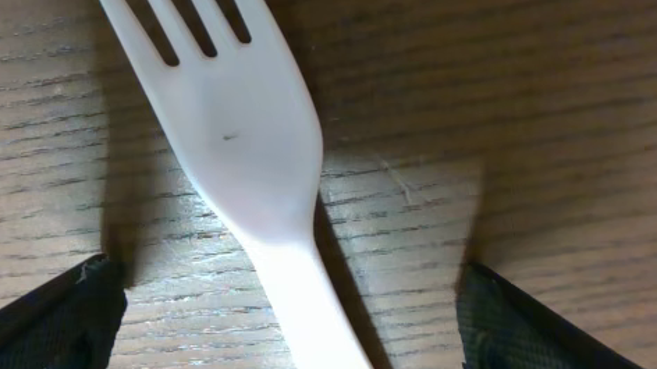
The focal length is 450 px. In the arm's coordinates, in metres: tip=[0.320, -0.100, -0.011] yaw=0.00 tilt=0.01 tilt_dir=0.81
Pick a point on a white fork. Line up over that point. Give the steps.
White fork: pixel (230, 103)
Spot straight below the gripper: (283, 297)
Offset right in the image ≈ -0.010 m
Offset up in the image ≈ 0.043 m
Image right, in the arm's axes = (cos(yaw), sin(yaw)) = (cos(0.00), sin(0.00)) = (1.000, 0.000)
Image up, in the arm's axes = (-sin(yaw), cos(yaw)) = (0.000, 1.000)
Move = offset right × image right + offset up × image up = -0.010 × (1.000, 0.000) + 0.043 × (0.000, 1.000) = (-0.010, 0.043) m
Target = tip + move = (0.320, -0.100) + (-0.010, 0.043) = (0.310, -0.057) m
Distance to move = √((-0.010)² + 0.043²) = 0.044 m
Lined up before moving (within 0.02 m)? 0.044 ≥ 0.02, so no
